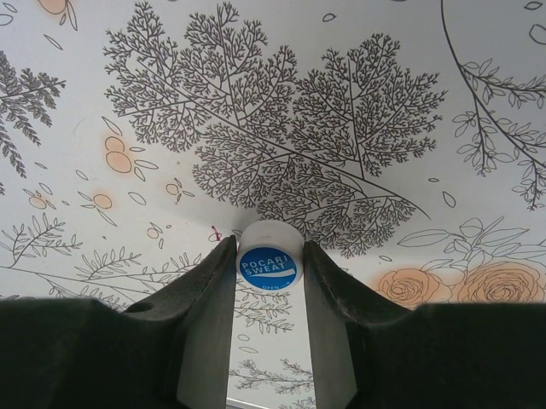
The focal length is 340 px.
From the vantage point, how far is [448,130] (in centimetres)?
11.8

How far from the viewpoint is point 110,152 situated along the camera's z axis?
138mm

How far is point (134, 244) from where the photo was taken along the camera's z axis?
0.16 meters

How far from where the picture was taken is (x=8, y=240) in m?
0.17

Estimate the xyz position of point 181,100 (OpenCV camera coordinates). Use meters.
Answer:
(-0.034, -0.038, 0.123)

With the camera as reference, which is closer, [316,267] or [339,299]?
[339,299]

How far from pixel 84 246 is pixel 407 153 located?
6.22 inches

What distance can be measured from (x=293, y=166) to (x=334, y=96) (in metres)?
0.03

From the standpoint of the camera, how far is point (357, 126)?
12.1cm

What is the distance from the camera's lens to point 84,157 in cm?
14.1

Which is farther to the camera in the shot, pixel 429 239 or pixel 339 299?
pixel 429 239

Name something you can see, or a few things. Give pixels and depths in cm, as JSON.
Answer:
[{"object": "whitish bottle cap", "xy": [269, 266], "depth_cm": 13.7}]

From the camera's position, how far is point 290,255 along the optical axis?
0.13m

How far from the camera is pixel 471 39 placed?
102mm

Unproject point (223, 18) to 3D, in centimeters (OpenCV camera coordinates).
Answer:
(-1.6, -6.0, 10.7)

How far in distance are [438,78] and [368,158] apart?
35 mm

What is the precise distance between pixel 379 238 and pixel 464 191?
3.8 centimetres

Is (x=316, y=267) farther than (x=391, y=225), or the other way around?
(x=391, y=225)
